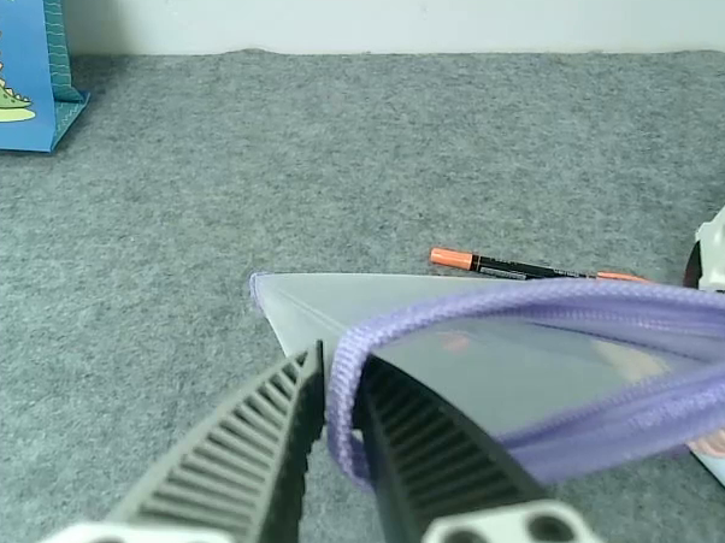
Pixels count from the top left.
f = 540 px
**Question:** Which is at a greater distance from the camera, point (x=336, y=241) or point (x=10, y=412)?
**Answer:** point (x=336, y=241)

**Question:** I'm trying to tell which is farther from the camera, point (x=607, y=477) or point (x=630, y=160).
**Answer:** point (x=630, y=160)

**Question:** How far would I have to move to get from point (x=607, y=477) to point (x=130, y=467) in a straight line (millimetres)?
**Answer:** 234

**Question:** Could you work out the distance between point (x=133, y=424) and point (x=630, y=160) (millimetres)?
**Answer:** 384

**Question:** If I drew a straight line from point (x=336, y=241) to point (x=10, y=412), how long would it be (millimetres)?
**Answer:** 205

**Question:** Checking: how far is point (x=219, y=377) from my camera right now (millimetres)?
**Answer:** 299

